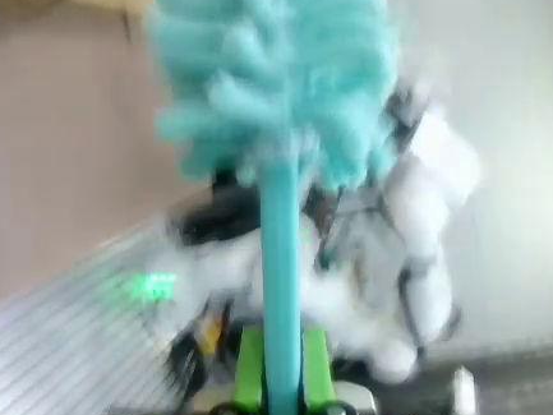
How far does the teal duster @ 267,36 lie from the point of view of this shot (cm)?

~10.6 centimetres

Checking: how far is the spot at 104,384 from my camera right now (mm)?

~870 millimetres

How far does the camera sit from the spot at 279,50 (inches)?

~4.2 inches

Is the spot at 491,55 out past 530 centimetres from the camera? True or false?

false

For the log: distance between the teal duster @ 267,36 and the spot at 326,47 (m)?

~0.015 metres

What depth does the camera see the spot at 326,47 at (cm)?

~11.0 centimetres

